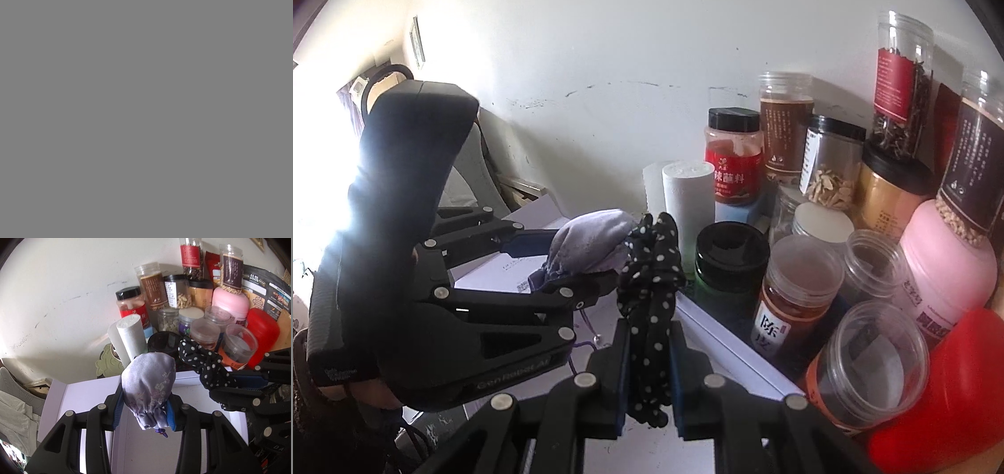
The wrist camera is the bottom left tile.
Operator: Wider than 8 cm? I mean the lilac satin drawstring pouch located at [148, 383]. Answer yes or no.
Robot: No.
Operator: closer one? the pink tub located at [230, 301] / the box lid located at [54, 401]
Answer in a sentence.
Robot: That would be the pink tub.
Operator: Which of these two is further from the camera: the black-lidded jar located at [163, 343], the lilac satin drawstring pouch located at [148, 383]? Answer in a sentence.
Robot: The black-lidded jar is deeper.
